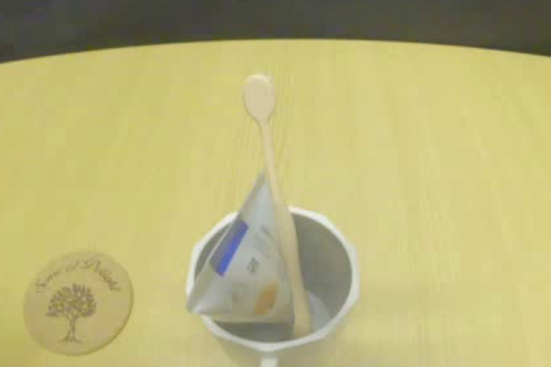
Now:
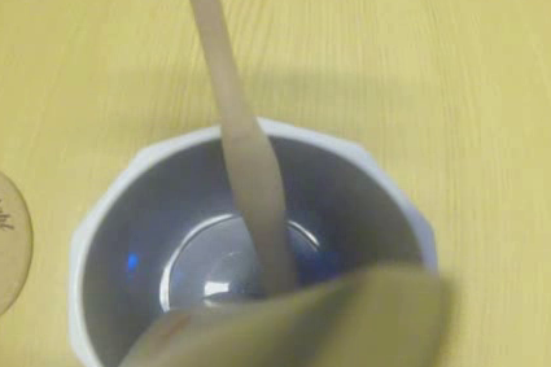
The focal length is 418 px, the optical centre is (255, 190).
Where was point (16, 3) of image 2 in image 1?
[111, 141]
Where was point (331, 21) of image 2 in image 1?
[330, 152]
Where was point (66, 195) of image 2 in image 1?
[161, 267]
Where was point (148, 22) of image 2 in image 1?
[209, 159]
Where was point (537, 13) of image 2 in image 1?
[486, 119]
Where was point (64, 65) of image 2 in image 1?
[154, 186]
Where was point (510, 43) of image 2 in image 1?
[461, 147]
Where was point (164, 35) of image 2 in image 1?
[221, 168]
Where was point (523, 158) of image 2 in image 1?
[472, 225]
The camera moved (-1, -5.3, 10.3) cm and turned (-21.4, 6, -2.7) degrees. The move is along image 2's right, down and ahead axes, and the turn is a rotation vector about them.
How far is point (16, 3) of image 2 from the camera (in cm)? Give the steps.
In image 1: (111, 141)
Lens distortion: too large to triangulate
Depth by eye: about 22.7 cm
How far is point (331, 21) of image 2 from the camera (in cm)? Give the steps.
In image 1: (330, 152)
Lens distortion: too large to triangulate
Depth by eye: about 22.0 cm
